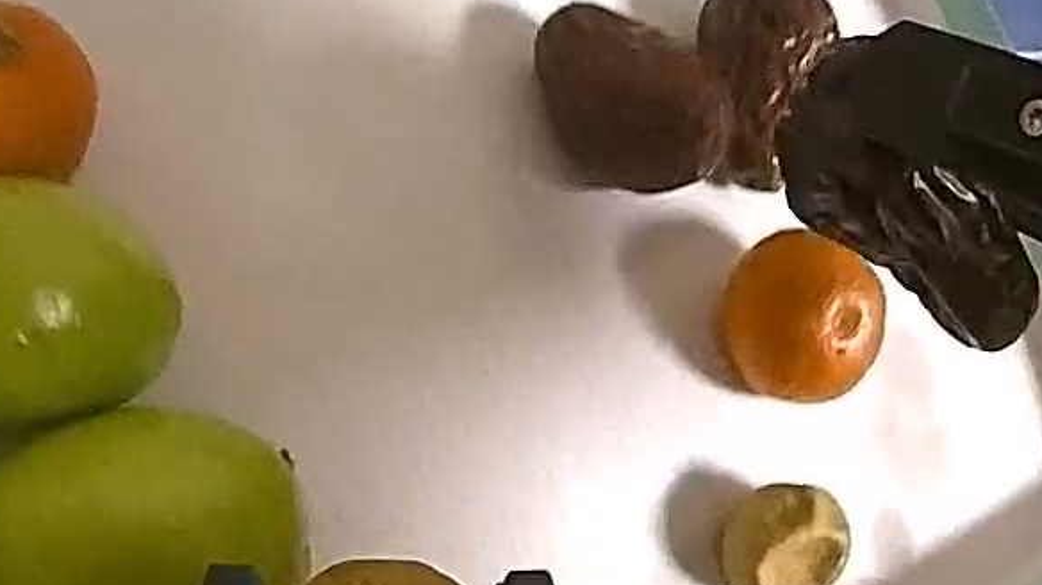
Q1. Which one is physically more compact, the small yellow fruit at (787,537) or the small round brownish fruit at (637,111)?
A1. the small yellow fruit

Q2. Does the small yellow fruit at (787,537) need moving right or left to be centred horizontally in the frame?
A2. left

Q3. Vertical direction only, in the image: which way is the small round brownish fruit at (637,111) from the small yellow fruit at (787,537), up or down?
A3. up

